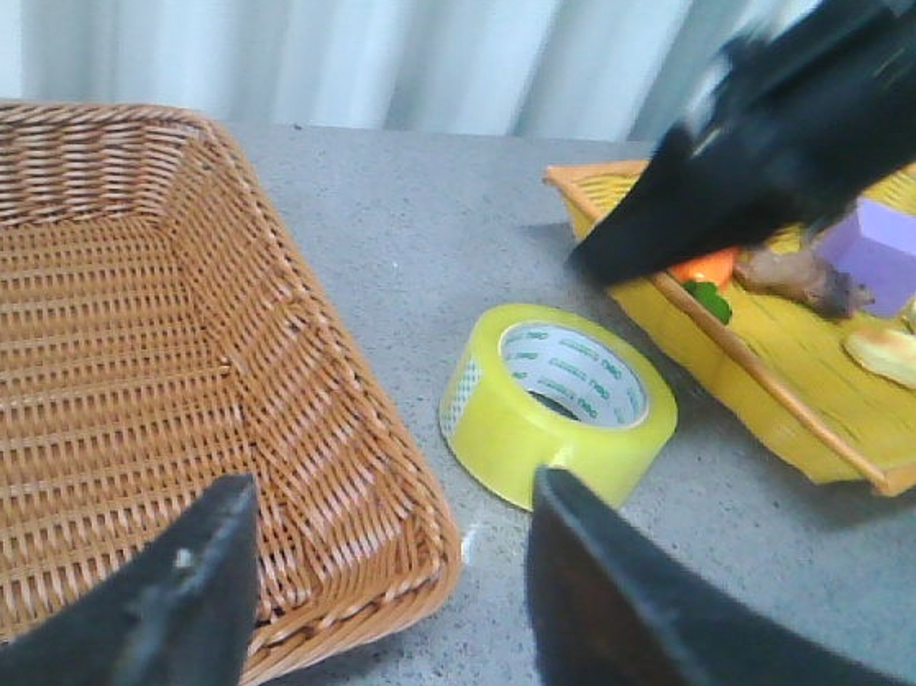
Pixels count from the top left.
Input: For someone standing across from the camera and looking straight back at it, is the roll to the right or left of the purple block at (870, 245)?
Output: right
Input: To put a marker next to the roll on the side farthest from the purple block at (870, 245), should it go on the right or left of the roll in the photo?
Output: left
Input: If y coordinates were measured upward from the bottom edge of the photo, which of the roll or the purple block at (870, 245) would have the smaller y?
Output: the roll
Input: Measuring distance in pixels from the image's bottom edge, which of the purple block at (870, 245) or the roll is farther?
Output: the purple block
